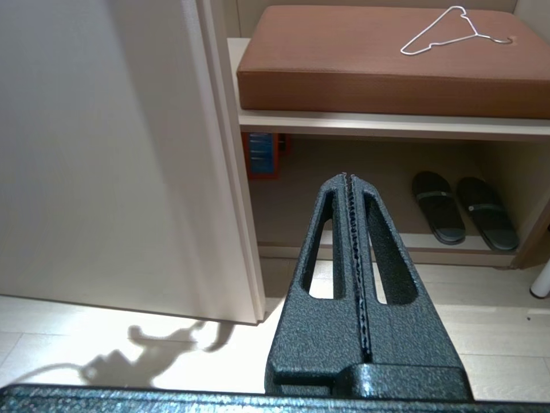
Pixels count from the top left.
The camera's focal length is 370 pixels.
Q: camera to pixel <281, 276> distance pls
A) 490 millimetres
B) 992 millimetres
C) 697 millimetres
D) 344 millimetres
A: B
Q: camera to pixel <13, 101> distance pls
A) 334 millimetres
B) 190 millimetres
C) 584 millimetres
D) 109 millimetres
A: C
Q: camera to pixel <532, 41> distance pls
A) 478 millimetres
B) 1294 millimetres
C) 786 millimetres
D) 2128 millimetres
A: C
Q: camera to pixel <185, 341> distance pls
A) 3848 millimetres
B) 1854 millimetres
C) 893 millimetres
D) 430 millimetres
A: C
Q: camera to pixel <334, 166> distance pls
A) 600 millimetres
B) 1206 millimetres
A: B
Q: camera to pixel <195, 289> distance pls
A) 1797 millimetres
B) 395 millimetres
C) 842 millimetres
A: C
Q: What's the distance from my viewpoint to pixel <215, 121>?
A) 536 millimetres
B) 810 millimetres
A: A
